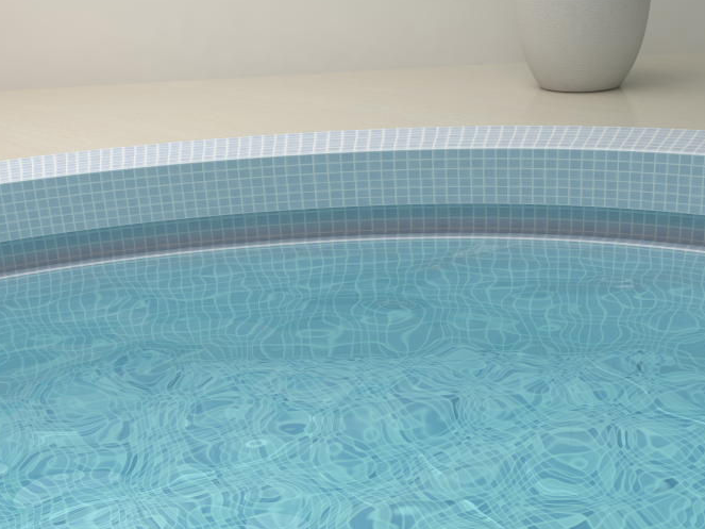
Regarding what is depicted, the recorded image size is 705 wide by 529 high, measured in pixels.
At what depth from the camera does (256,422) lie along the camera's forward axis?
2.23m

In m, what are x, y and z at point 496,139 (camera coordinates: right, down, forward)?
(0.51, -0.44, 3.36)

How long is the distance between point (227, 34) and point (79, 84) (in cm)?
93

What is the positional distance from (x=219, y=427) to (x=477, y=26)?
3.89 m

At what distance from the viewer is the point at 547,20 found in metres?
4.40

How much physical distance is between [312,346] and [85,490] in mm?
800

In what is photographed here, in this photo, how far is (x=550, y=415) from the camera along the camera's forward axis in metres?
2.18

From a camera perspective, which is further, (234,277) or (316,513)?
(234,277)

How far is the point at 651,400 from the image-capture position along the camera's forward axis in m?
2.21

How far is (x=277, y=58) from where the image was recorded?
557cm

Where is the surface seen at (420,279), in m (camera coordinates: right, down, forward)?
(0.22, 0.05, 3.04)

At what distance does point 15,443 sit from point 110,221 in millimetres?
1254

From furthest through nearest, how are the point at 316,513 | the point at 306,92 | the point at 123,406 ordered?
the point at 306,92 → the point at 123,406 → the point at 316,513

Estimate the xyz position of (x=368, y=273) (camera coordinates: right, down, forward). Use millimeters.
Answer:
(53, 28, 3122)

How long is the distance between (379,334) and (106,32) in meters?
3.58

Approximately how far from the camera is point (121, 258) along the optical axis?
11.1 ft

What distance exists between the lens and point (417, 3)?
215 inches

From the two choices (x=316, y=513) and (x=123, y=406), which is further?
(x=123, y=406)

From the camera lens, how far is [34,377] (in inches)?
99.3

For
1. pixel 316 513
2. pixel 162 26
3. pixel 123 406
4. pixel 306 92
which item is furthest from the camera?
pixel 162 26

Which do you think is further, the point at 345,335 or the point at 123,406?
the point at 345,335

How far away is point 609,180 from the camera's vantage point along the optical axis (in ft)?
10.4

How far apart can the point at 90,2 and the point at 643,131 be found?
11.4ft
